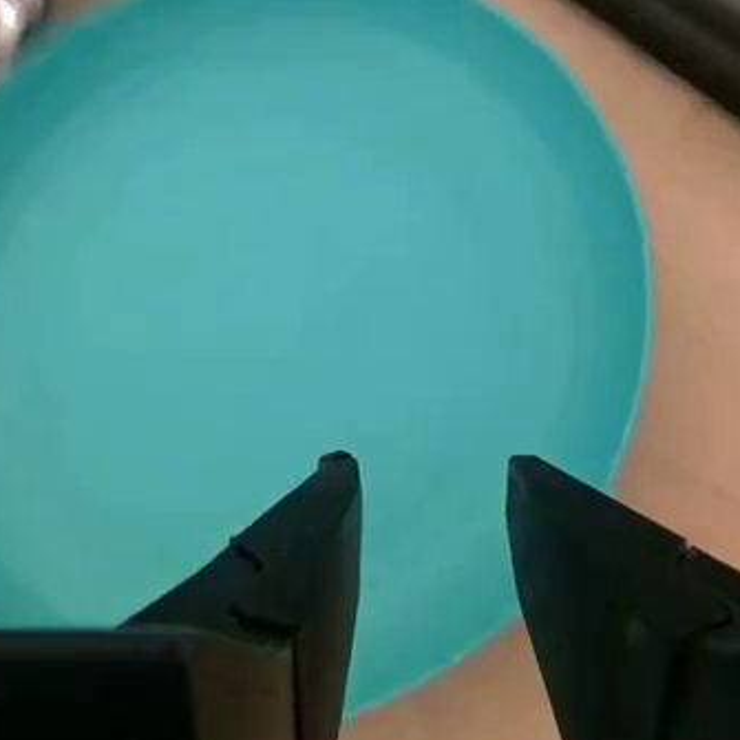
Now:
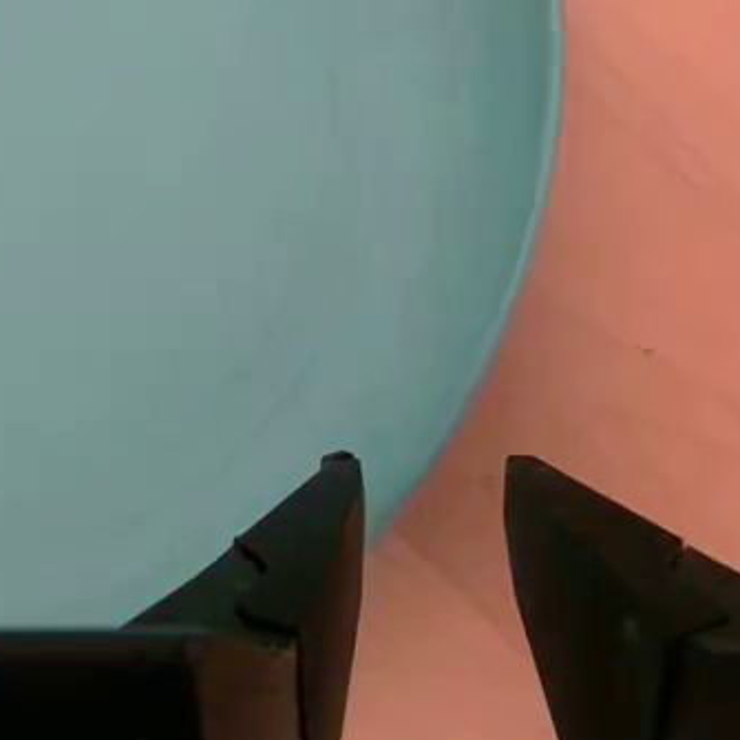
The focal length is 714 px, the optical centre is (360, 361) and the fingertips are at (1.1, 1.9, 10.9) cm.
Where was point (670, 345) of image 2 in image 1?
[736, 485]
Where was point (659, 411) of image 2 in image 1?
[728, 532]
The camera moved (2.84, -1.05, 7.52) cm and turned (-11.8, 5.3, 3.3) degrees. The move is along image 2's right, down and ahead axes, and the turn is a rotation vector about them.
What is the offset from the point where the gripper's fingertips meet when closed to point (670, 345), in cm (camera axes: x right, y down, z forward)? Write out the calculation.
Same point in image 1: (736, 485)
Lens distortion: small
Without the rotation = (736, 485) rotated by (11.8, -5.3, -3.3) degrees = (654, 316)
Disparity in y = 316 - 345 = -29 px
Pixels from centre = 316 - 361 = -45 px
Depth = (focal length * move down - pixels from centre * move ahead) / disparity = (714 * (-1.05) - (-45) * 7.52) / (-29) = (-749.7 - (-338.4)) / (-29) = -411.3 / (-29) = 14.2 cm
Right of the camera = (x - centre x) * depth / focal length = (670 - 360) * 14.2 / 714 = 6.2 cm
Down from the camera = (y - centre y) * depth / focal length = (345 - 361) * 14.2 / 714 = -0.3 cm
Offset = (right, down, depth) - fingertips = (6.2, -0.3, 14.2) - (1.1, 1.9, 10.9) = (5.1, -2.2, 3.3) cm
Between the fingers? no
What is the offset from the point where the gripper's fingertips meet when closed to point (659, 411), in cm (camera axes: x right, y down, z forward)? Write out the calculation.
Same point in image 1: (728, 532)
Lens distortion: small
Without the rotation = (728, 532) rotated by (11.8, -5.3, -3.3) degrees = (645, 360)
Disparity in y = 360 - 411 = -51 px
Pixels from centre = 360 - 361 = -1 px
Depth = (focal length * move down - pixels from centre * move ahead) / disparity = (714 * (-1.05) - (-1) * 7.52) / (-51) = (-749.7 - (-7.52)) / (-51) = -742.18 / (-51) = 14.6 cm
Right of the camera = (x - centre x) * depth / focal length = (659 - 360) * 14.6 / 714 = 6.1 cm
Down from the camera = (y - centre y) * depth / focal length = (411 - 361) * 14.6 / 714 = 1.0 cm
Offset = (right, down, depth) - fingertips = (6.1, 1.0, 14.6) - (1.1, 1.9, 10.9) = (5.0, -0.9, 3.7) cm
Between the fingers? no
